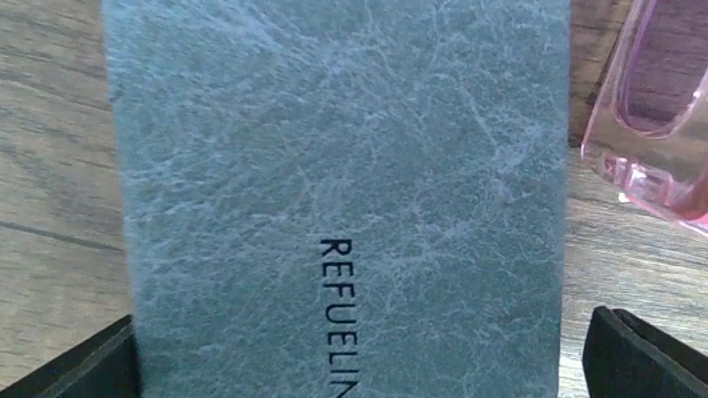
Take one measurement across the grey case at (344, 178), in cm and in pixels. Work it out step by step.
True size ~ 6.3 cm
Endpoints: (122, 178), (564, 178)
Size in pixels = 564 - 122 = 442 px
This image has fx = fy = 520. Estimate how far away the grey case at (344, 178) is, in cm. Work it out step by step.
Distance = focal length * true size / size in pixels = 520 * 6.3 / 442 = 7.4 cm
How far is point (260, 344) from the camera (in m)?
0.08
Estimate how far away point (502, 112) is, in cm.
7.1
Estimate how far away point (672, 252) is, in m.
0.11
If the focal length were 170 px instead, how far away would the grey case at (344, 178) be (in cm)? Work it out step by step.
Distance = focal length * true size / size in pixels = 170 * 6.3 / 442 = 2.4 cm
